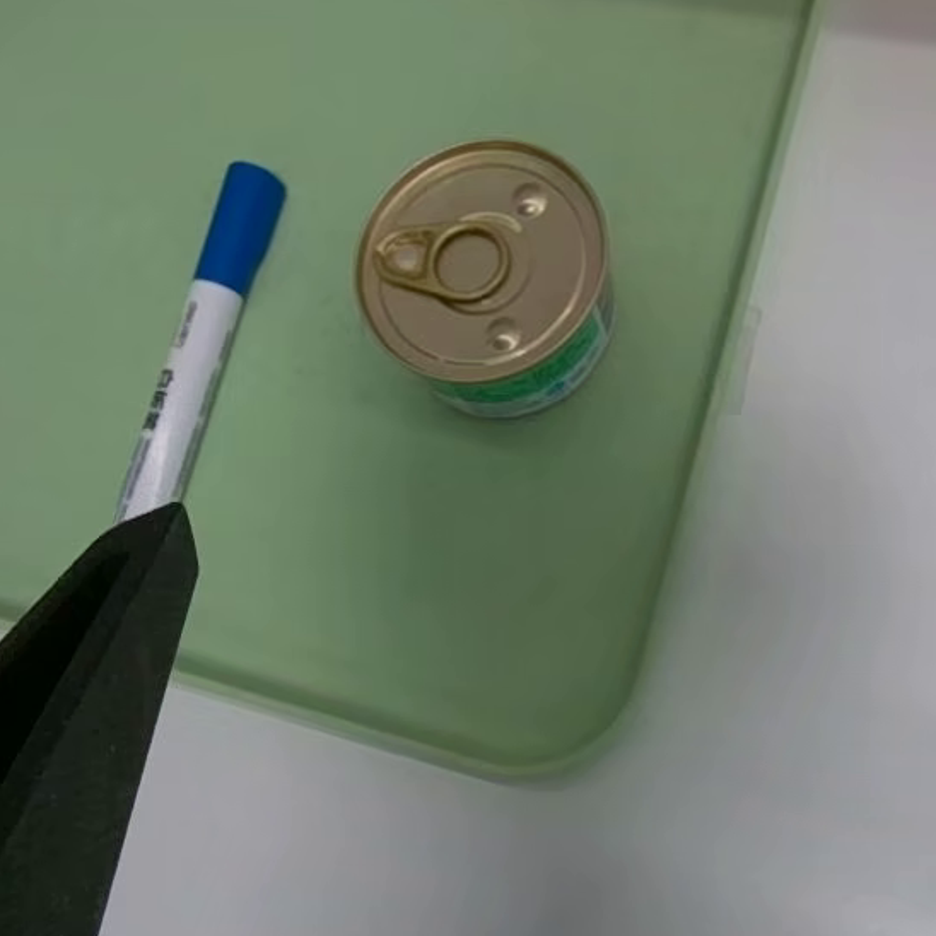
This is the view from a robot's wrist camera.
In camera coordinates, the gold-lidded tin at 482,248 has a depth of 28.5 centimetres.
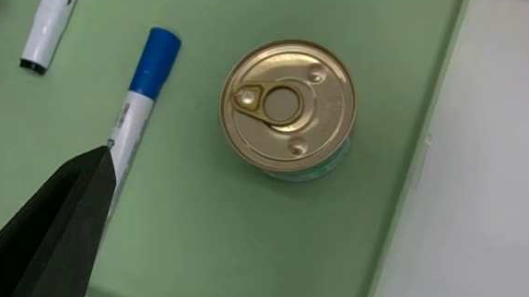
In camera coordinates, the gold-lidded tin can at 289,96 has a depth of 28.9 centimetres.
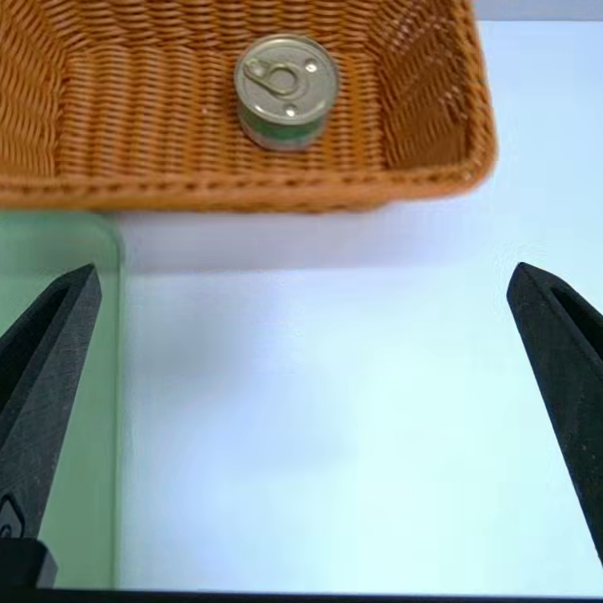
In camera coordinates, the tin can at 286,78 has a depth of 35.2 centimetres.
